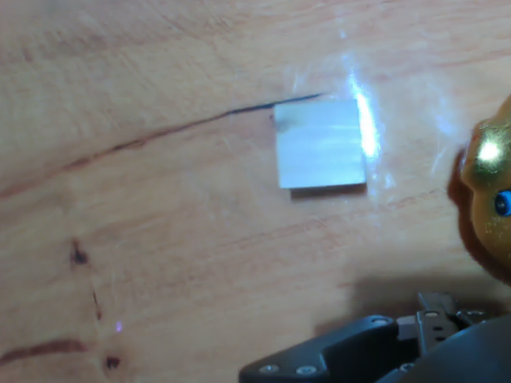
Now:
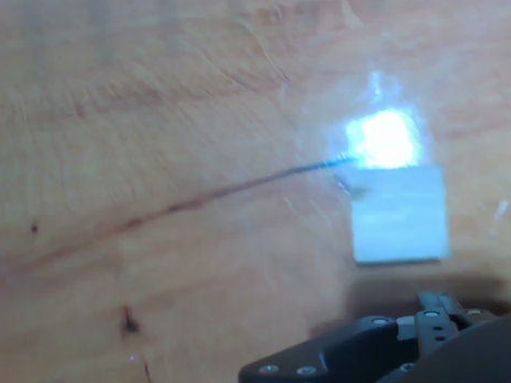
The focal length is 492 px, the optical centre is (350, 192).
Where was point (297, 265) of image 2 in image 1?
[234, 200]
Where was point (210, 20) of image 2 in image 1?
out of view
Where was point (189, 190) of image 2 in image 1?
[132, 130]
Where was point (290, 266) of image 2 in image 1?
[228, 201]
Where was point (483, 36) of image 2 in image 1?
out of view
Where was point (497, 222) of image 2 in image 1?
[421, 159]
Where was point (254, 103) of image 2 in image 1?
[193, 47]
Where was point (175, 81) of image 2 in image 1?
[117, 27]
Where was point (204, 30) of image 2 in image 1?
out of view
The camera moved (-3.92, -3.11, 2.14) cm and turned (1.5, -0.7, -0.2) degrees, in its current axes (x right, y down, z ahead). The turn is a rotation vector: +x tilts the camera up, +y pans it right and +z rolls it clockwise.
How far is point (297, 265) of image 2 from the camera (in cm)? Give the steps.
Same point in image 1: (234, 200)
Lens distortion: small
Without the rotation = (234, 200) rotated by (-1.5, 0.7, 0.2) degrees = (240, 212)
Disparity in x = 240 − 297 = -57 px
Pixels from centre = 240 − 350 = -110 px
Depth = (focal length × move right − pixels from centre × move ahead) / disparity = (492 × (-3.92) − (-110) × 2.14) / (-57) = (-1928.64 − (-235.4)) / (-57) = -1693.24 / (-57) = 29.7 cm
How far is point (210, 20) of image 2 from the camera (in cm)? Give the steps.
Same point in image 1: out of view, so can't triangulate
Depth by eye ≈ 30.9 cm
